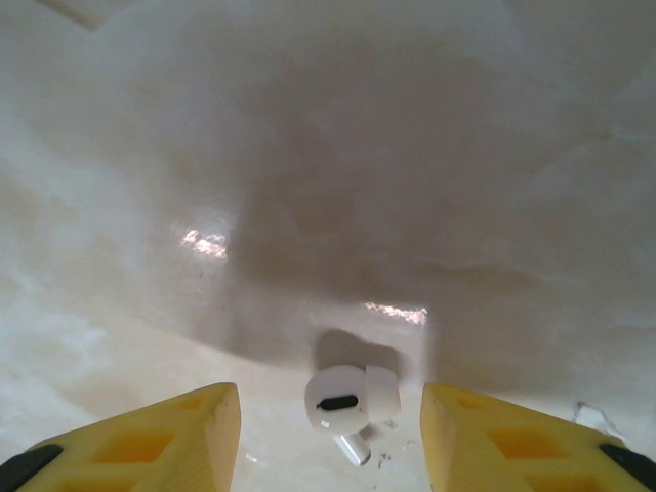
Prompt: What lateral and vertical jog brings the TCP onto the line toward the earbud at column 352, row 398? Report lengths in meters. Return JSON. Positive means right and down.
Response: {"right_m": 0.005, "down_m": -0.005}

